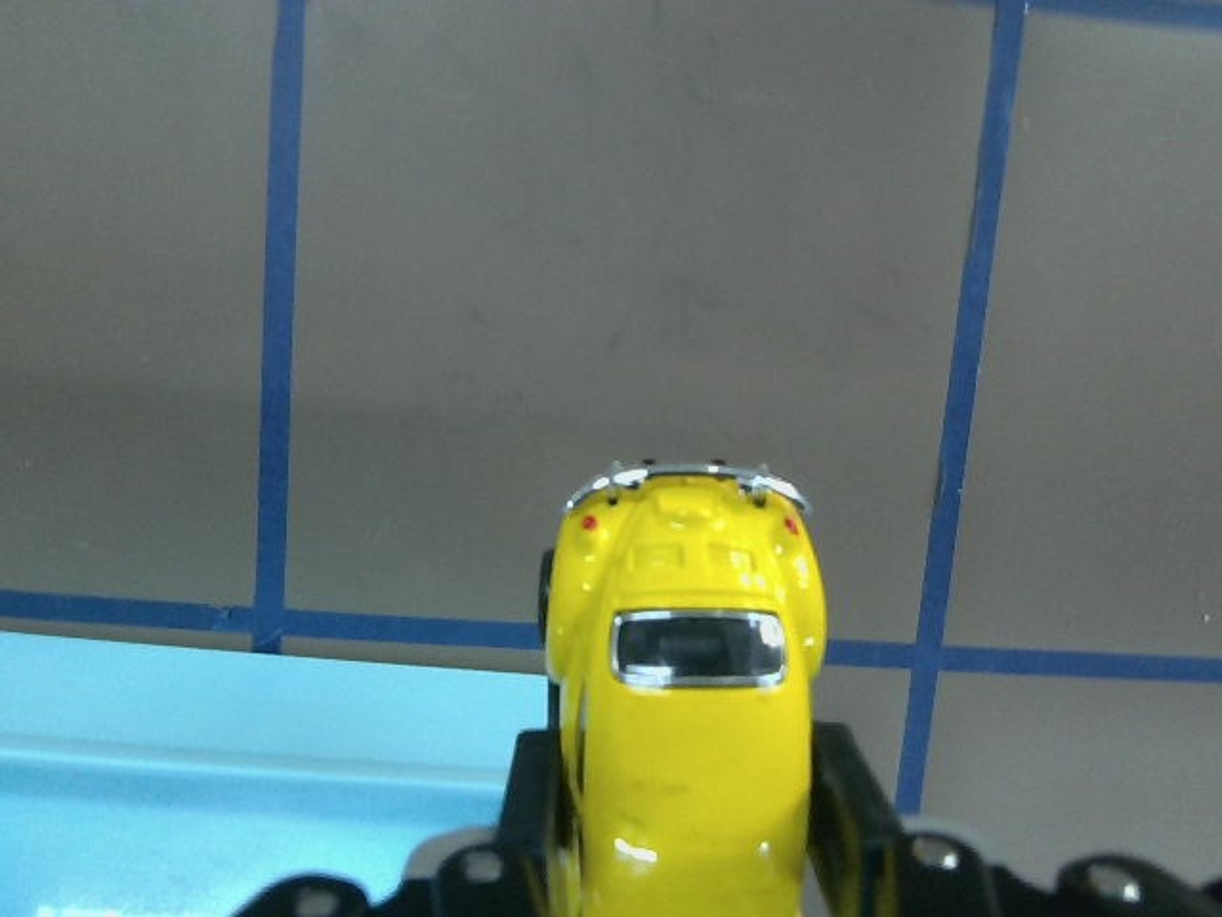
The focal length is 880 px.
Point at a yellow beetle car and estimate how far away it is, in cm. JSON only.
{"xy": [688, 669], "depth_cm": 13.9}
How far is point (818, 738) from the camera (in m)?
0.151
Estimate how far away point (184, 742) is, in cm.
23.6
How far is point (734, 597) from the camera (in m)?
0.142
